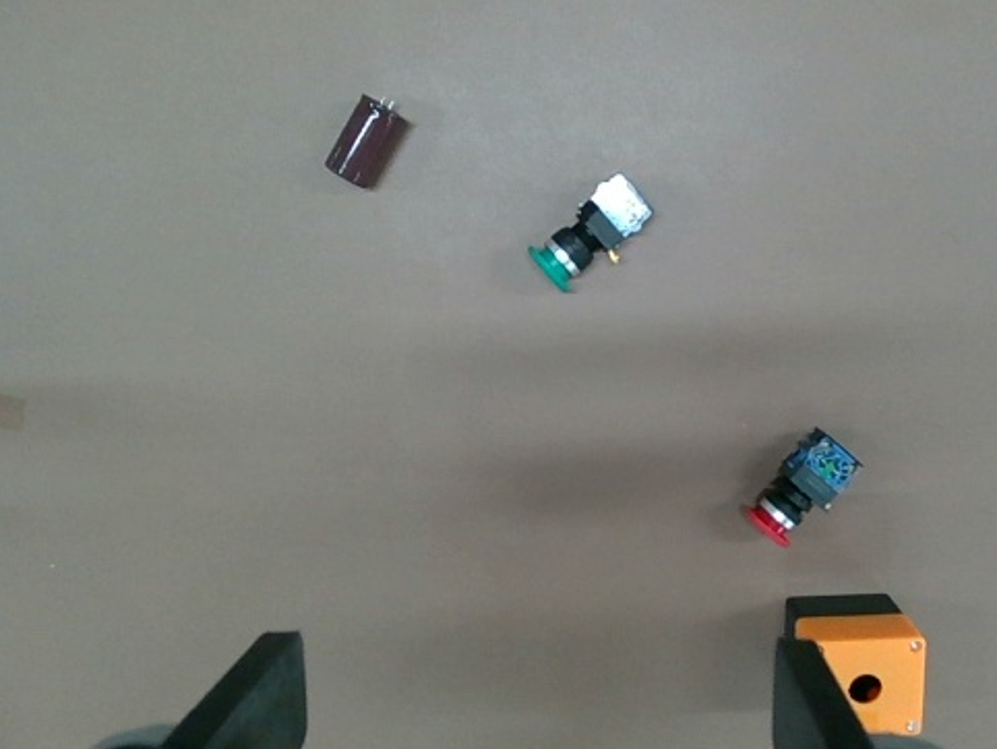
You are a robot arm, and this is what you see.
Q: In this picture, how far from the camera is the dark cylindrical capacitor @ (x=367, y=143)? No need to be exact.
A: roughly 49 cm
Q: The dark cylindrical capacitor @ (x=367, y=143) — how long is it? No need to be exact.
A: roughly 5 cm
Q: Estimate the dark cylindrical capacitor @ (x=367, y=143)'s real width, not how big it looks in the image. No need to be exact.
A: roughly 3 cm
